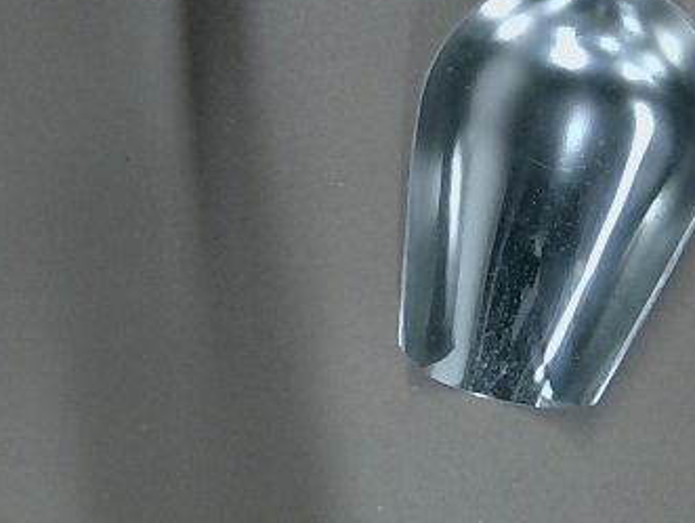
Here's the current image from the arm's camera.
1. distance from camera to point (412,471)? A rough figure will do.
35 cm.
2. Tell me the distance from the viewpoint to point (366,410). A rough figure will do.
35 cm.
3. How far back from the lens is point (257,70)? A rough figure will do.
35 cm.
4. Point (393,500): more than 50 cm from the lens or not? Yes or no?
No.
